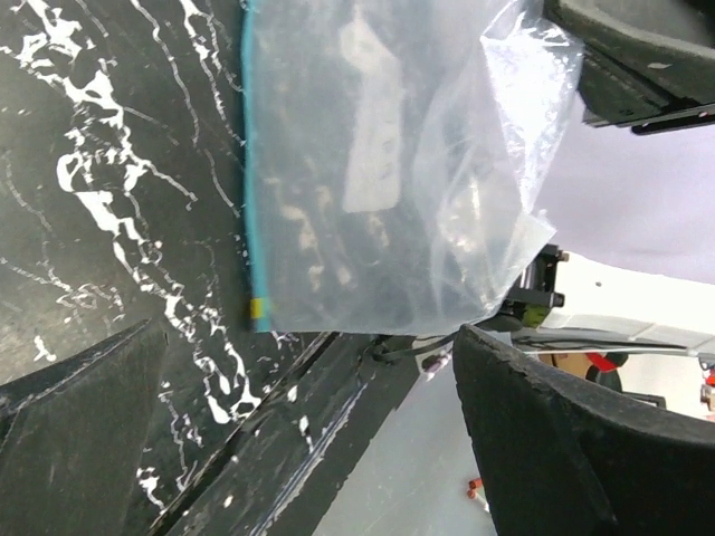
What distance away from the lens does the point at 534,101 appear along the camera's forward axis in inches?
5.92

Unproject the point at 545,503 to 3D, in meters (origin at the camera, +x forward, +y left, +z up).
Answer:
(0.090, -0.034, -0.043)

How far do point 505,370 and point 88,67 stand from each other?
279mm

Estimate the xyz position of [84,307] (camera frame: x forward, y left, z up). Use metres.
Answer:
(0.257, 0.153, -0.022)

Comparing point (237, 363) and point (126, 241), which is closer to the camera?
point (126, 241)

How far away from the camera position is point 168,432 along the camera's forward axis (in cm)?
29.8

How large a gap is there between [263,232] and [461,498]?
1.687 feet

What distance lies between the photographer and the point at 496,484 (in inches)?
4.45

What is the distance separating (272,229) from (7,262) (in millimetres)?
152

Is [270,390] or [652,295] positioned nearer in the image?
[270,390]

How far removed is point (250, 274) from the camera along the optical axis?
1.161 feet

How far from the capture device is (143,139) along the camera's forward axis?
0.291m

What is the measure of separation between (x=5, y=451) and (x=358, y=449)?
423 millimetres

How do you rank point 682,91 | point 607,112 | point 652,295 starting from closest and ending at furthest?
point 682,91
point 607,112
point 652,295

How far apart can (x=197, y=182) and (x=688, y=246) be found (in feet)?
2.158

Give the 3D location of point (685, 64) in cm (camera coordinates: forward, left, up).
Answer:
(15.3, -9.7, 6.1)

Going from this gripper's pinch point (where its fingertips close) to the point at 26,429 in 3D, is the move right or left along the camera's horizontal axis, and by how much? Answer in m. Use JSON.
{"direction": "left", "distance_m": 0.038}

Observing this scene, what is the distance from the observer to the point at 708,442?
0.057 meters

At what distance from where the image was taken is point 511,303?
1.496 ft

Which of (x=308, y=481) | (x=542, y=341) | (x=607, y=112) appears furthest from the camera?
(x=542, y=341)

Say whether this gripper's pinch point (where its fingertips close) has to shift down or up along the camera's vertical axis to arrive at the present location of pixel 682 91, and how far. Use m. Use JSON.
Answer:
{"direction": "up", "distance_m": 0.078}

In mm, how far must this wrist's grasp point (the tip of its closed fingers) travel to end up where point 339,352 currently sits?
305

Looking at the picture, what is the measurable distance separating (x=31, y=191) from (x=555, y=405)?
0.858 feet

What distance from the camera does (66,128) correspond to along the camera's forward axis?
252 mm

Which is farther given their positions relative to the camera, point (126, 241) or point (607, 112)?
point (126, 241)

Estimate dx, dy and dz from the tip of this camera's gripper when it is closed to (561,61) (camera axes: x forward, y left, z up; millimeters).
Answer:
(3, -77, 82)

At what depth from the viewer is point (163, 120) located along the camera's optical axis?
30.3cm
